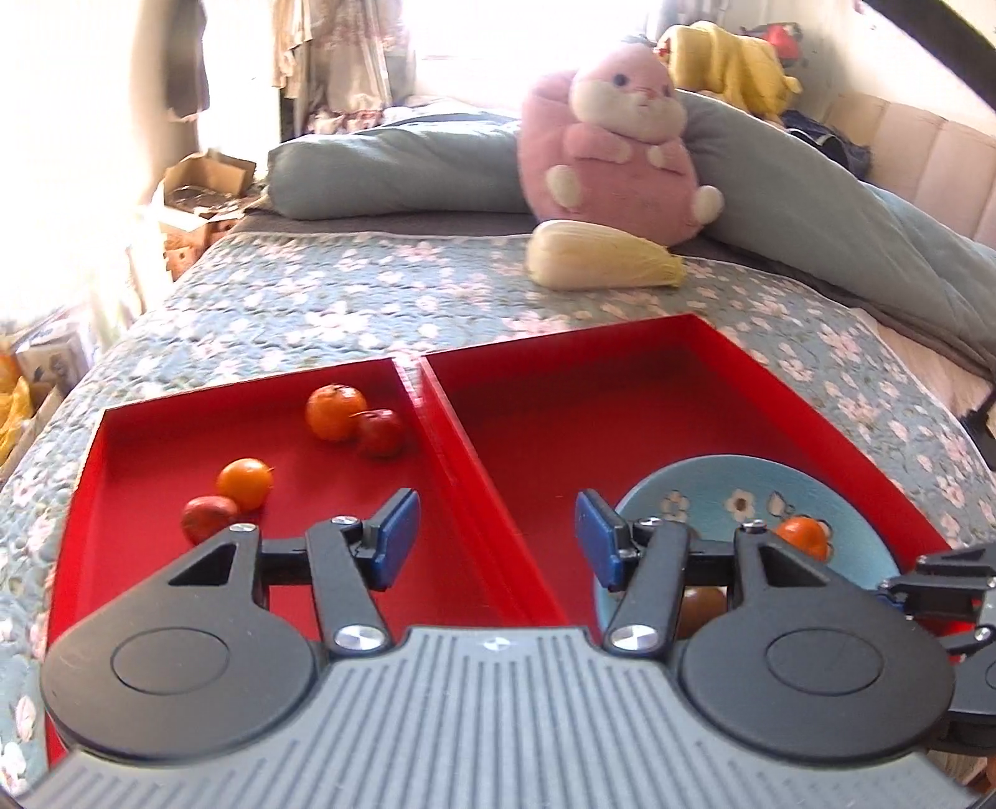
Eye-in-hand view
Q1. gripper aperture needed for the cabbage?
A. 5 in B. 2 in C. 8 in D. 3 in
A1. D.

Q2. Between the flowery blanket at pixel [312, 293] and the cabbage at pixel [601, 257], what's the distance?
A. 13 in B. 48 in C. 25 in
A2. A.

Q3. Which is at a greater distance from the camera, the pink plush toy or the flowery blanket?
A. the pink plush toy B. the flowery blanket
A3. A.

